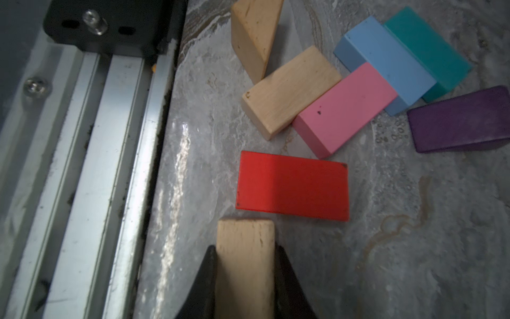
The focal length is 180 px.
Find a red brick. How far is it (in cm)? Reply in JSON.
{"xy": [292, 186], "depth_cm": 9.6}
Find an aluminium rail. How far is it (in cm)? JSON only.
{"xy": [91, 166], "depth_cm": 10.3}
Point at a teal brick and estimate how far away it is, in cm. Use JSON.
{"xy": [430, 47], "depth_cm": 12.1}
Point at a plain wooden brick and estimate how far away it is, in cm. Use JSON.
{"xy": [245, 278], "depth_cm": 7.8}
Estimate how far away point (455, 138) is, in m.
0.107
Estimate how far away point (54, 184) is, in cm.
9.9
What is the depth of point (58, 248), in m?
0.093
